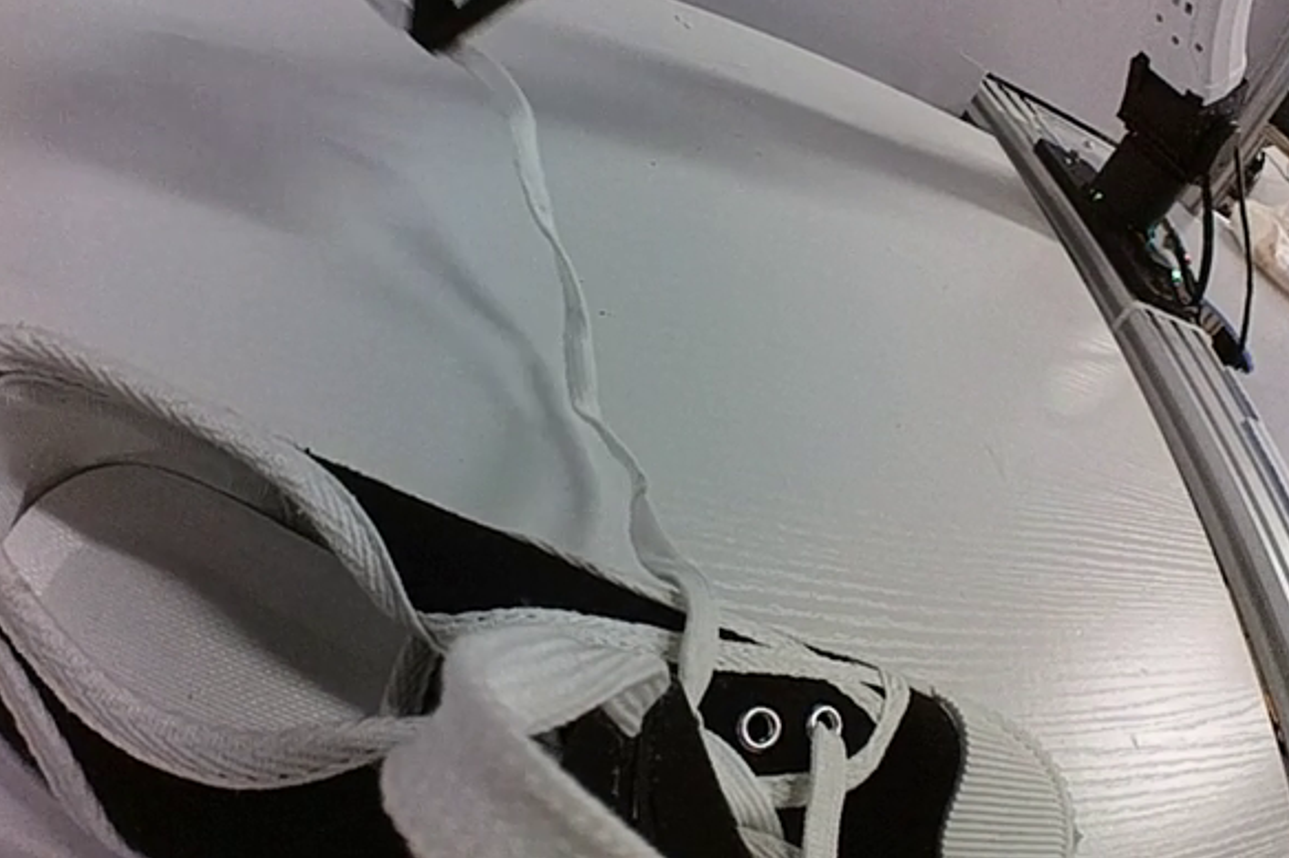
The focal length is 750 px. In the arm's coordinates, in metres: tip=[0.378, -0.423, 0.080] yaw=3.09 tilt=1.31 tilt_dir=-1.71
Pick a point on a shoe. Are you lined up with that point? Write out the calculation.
Shoe: at (250, 653)
Spot straight below the gripper: (535, 809)
Gap right in the image ≈ -0.060 m
Gap up in the image ≈ 0.012 m
Image right, in the arm's axes = (cos(yaw), sin(yaw)) = (cos(3.09), sin(3.09)) = (-0.999, 0.052)
Image up, in the arm's axes = (-sin(yaw), cos(yaw)) = (-0.052, -0.999)
Move = gap right · image right + gap up · image up = -0.060 · (-0.999, 0.052) + 0.012 · (-0.052, -0.999) = (0.059, -0.015) m
Goal = tip + move = (0.378, -0.423) + (0.059, -0.015) = (0.437, -0.438) m
Distance to move = √(0.059² + (-0.015)²) = 0.061 m
Lined up (within 0.02 m)? 0.061 ≥ 0.02, so no
